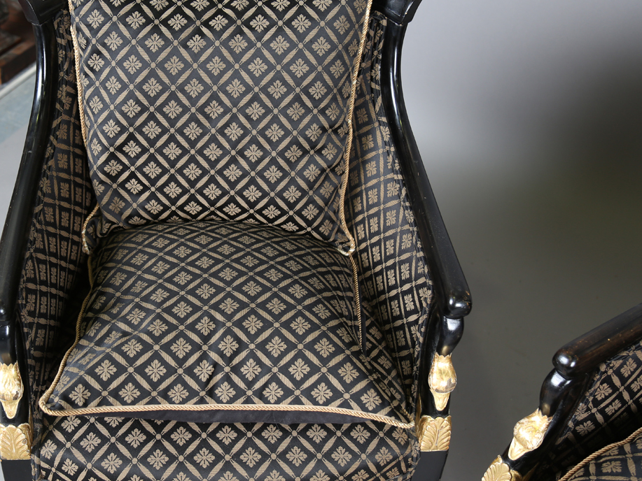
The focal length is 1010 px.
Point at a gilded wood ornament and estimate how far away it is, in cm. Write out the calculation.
Position in the image: (8, 388)
Endpoints: (8, 365), (10, 419)
Span in the image = sqrt((10 - 8)^2 + (419 - 365)^2) = 54 px
Actual span ≈ 7.5 cm
Distance from the camera = focal length * actual span / span in the image = 1010 * 7.5 / 54 = 140.3 cm
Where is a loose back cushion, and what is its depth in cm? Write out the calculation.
Position in the image: (220, 98)
Endpoints: (78, 74), (348, 118)
Span in the image = sqrt((348 - 78)^2 + (118 - 74)^2) = 274 px
Actual span ≈ 44.4 cm
Distance from the camera = focal length * actual span / span in the image = 1010 * 44.4 / 274 = 163.7 cm
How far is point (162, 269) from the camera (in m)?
1.603
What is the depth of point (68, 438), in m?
1.465
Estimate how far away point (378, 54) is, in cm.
167.9
